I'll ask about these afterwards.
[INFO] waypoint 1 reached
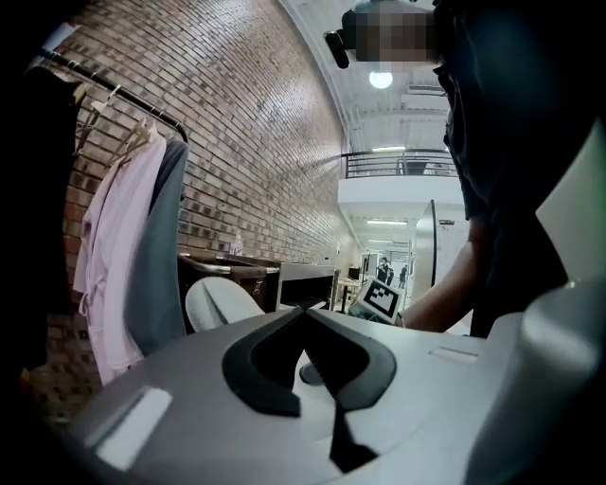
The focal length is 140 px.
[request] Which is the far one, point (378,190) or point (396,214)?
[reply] Point (396,214).
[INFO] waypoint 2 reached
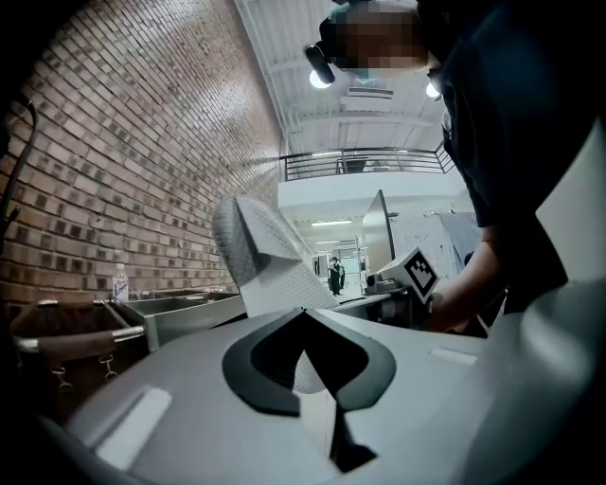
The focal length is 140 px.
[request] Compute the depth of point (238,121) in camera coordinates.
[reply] Approx. 4.6 feet.
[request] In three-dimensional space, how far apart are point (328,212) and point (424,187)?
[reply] Approx. 8.0 feet.
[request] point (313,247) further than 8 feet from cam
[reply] Yes.
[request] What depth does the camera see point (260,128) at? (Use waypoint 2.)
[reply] Approx. 7.0 feet.
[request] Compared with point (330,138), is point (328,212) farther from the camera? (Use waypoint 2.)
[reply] No.
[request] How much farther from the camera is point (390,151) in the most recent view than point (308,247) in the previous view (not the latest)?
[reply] 3.7 feet.
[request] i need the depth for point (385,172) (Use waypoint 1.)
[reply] Approx. 10.1 feet.
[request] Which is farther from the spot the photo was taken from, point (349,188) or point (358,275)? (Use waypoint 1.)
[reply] Point (358,275).
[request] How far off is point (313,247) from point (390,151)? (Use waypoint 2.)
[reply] Approx. 13.7 feet.
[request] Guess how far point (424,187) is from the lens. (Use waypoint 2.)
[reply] Approx. 8.6 feet.
